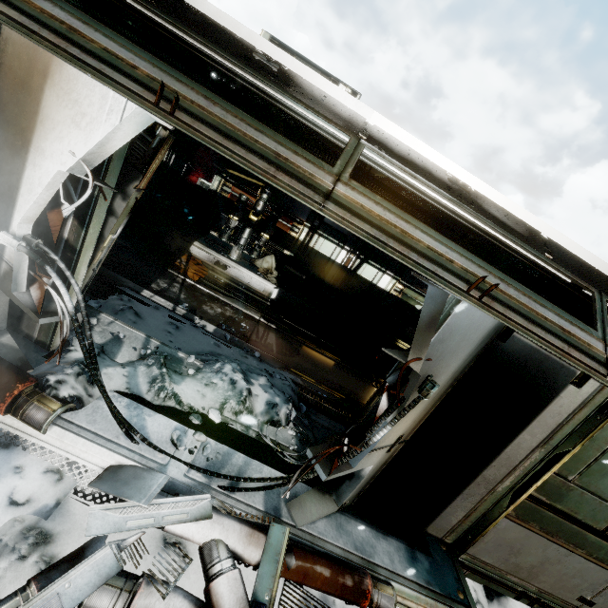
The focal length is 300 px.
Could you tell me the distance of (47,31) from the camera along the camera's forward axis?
8.73 feet

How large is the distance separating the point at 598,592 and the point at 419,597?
2.72 m

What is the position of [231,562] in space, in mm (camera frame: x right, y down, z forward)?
(-604, 2152, 2527)

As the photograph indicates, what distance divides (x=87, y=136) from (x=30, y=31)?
1.60 metres

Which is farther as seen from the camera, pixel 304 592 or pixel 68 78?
pixel 304 592

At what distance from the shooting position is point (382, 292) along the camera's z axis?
37.4ft

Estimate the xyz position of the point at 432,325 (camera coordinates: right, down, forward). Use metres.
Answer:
(0.88, 0.15, 2.08)

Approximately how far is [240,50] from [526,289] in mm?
5075

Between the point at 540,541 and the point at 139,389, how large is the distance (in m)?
5.06

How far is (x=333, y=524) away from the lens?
329 cm

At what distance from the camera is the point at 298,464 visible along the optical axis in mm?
3742

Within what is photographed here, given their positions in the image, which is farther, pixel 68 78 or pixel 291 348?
pixel 291 348

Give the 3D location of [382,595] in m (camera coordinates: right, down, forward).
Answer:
(0.75, 2.77, 2.89)

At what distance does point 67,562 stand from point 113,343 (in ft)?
7.87

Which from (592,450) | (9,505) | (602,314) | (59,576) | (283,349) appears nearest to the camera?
(59,576)

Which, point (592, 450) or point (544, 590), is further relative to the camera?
point (544, 590)

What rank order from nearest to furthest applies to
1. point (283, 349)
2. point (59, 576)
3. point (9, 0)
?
point (59, 576)
point (9, 0)
point (283, 349)

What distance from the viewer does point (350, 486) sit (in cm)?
337

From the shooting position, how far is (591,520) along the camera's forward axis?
3.50 m

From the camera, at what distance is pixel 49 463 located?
2.62 metres

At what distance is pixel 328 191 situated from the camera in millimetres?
3018

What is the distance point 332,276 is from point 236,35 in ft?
25.1

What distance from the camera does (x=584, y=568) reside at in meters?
3.74
